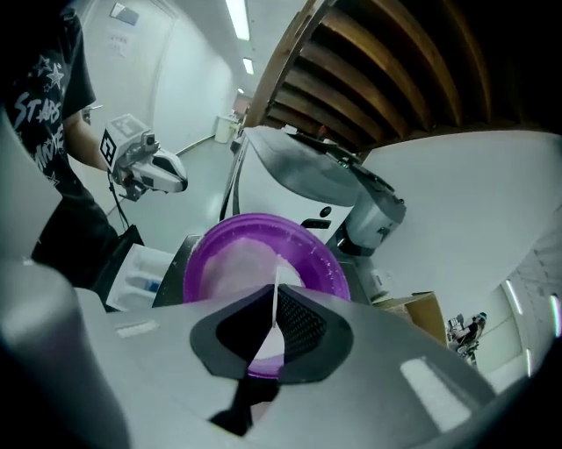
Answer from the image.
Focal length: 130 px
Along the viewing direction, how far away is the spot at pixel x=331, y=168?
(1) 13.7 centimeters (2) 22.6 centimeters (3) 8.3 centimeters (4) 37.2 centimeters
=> 4
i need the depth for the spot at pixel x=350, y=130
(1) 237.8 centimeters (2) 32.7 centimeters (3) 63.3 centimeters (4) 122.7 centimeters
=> 4
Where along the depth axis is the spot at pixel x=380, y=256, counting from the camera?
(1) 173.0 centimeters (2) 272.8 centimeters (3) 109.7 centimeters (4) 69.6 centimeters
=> 3
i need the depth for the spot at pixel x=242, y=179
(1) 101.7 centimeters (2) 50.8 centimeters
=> 2
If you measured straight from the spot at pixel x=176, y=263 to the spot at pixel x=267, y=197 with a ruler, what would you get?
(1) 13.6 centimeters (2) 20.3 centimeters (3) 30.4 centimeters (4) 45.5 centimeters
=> 3
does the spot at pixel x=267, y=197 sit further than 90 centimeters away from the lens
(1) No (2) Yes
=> 1
